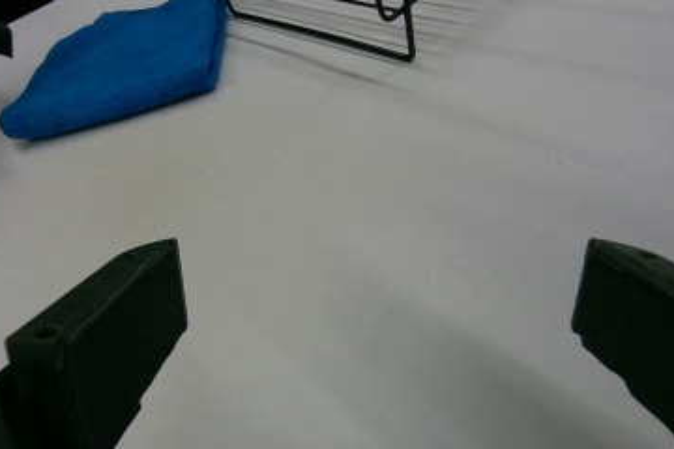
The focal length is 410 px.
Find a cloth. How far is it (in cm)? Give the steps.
Position in the image: (122, 60)
Endpoints: (24, 90), (225, 36)
Size in the image = sqrt((225 - 24)**2 + (90 - 36)**2) = 208 px
Physical size ~ 16.1 cm
Distance from the camera = focal length * physical size / size in the image = 410 * 16.1 / 208 = 31.7 cm
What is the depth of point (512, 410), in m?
0.12
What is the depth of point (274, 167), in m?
0.22
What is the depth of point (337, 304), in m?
0.16
